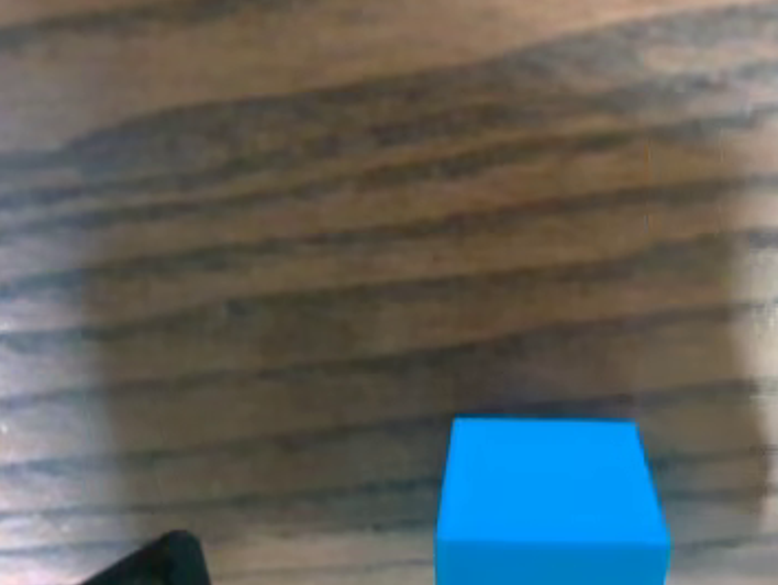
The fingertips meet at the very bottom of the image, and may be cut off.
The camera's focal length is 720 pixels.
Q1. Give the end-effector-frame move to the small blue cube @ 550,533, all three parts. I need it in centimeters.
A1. right by 0.5 centimetres, up by 2.0 centimetres, back by 1.3 centimetres

